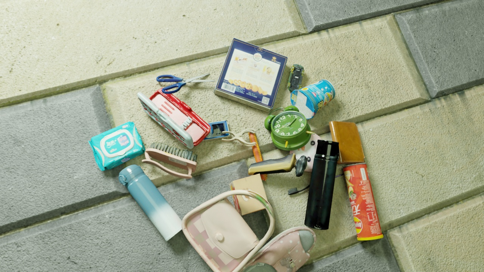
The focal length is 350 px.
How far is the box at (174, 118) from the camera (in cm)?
94.8
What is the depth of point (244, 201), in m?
0.904
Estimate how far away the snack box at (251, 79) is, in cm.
105.3
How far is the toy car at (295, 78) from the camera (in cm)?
107.8
